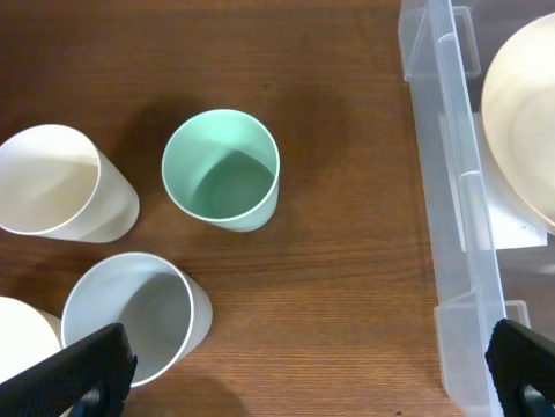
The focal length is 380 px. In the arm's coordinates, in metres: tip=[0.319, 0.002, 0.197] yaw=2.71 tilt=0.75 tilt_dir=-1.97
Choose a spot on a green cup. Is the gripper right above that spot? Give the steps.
Green cup: pixel (222, 155)
Going straight down, the gripper lands at: (319, 330)
Gap right in the image ≈ -0.079 m
Gap up in the image ≈ 0.134 m
Image right, in the arm's axes = (cos(yaw), sin(yaw)) = (cos(2.71), sin(2.71)) = (-0.908, 0.418)
Image up, in the arm's axes = (-sin(yaw), cos(yaw)) = (-0.418, -0.908)
Move = gap right × image right + gap up × image up = -0.079 × (-0.908, 0.418) + 0.134 × (-0.418, -0.908) = (0.016, -0.155) m
New position = tip + move = (0.319, 0.002) + (0.016, -0.155) = (0.335, -0.153) m
Distance to move = √(0.016² + (-0.155)²) = 0.156 m
Lined up (within 0.02 m)? 0.156 ≥ 0.02, so no
